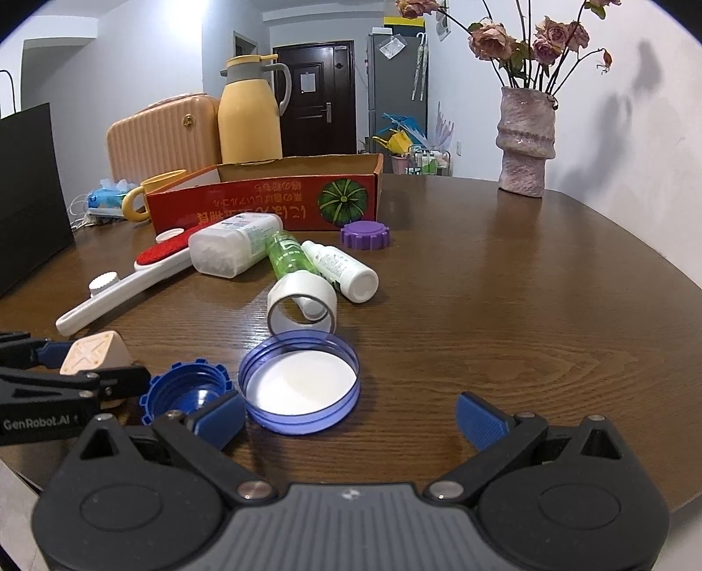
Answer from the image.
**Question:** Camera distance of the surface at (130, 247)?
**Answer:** The surface at (130, 247) sits about 40.8 cm away.

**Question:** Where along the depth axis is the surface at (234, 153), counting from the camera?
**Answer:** It's roughly 60.5 cm from the lens.

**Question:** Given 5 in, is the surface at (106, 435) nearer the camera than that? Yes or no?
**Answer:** Yes

